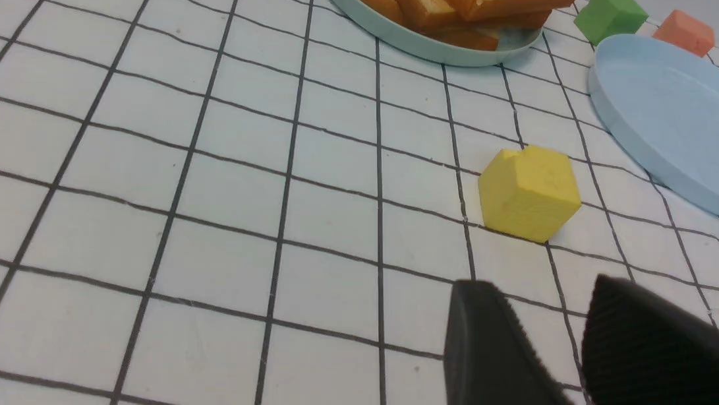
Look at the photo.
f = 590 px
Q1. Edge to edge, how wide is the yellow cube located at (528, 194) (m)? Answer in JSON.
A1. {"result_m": 0.053}

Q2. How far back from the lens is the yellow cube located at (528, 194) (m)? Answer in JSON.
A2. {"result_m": 0.288}

